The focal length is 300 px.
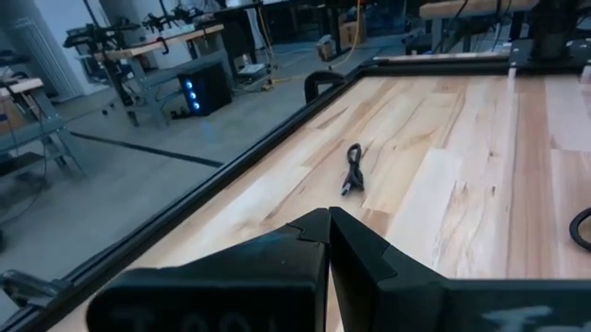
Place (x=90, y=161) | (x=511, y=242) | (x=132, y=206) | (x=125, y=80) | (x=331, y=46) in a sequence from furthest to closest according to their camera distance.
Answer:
(x=331, y=46) > (x=125, y=80) > (x=90, y=161) > (x=132, y=206) > (x=511, y=242)

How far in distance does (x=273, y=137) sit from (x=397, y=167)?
0.693 feet

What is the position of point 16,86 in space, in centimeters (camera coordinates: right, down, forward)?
(-195.8, -57.4, 205.4)

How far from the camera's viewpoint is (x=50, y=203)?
2.217 m

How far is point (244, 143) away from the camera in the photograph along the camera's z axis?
2.557 metres

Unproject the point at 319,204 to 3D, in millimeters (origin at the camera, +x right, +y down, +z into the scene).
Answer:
(25, 42, 356)

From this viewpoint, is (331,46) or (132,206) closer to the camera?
(132,206)

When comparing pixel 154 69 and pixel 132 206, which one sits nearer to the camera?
pixel 132 206

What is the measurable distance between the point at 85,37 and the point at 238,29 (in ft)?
5.612

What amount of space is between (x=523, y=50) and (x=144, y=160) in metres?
2.700

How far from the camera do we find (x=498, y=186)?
32.6 cm

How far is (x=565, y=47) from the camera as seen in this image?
552mm

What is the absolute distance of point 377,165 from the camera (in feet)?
1.324

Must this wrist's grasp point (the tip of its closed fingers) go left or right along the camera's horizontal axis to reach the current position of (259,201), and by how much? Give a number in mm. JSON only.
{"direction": "left", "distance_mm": 60}

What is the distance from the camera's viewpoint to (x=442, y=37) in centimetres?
203.7

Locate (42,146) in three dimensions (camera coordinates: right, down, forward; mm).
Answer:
(-2316, -206, 2669)

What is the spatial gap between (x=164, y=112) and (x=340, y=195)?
3.681 meters

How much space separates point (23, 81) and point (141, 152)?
951 mm

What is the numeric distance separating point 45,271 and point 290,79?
325.4cm

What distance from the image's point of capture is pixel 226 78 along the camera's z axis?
11.595 feet

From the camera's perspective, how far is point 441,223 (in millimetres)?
296

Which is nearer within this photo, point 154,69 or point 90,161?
point 90,161

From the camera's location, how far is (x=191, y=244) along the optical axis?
0.333 metres

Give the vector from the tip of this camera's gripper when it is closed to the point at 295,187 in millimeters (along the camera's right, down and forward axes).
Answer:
(-15, 6, 283)

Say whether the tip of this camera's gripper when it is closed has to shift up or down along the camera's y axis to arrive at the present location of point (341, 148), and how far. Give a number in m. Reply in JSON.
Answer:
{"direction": "up", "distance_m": 0.050}

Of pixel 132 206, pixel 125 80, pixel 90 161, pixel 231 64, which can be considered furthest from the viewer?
pixel 231 64

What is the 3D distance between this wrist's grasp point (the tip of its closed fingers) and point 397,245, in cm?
20.0
